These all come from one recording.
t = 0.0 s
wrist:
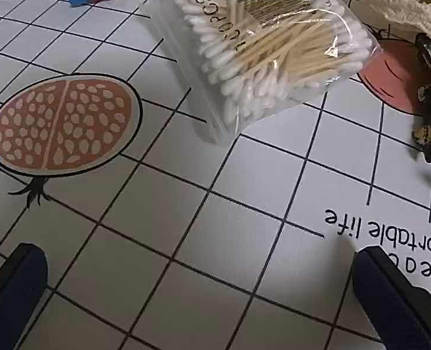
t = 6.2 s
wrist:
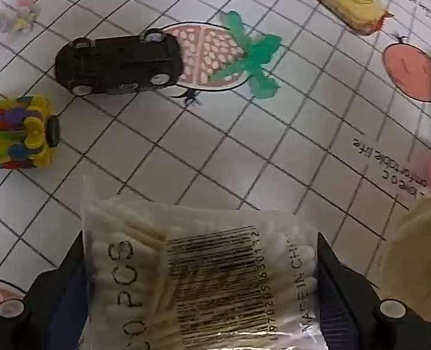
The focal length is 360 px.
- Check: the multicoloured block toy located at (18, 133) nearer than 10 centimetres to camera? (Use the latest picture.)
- No
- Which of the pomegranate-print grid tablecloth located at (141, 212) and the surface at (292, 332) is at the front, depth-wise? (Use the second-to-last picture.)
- The surface at (292, 332)
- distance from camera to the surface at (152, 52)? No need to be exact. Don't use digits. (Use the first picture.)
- Seventeen centimetres
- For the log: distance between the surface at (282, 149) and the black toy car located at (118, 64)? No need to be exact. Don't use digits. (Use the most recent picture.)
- Eleven centimetres
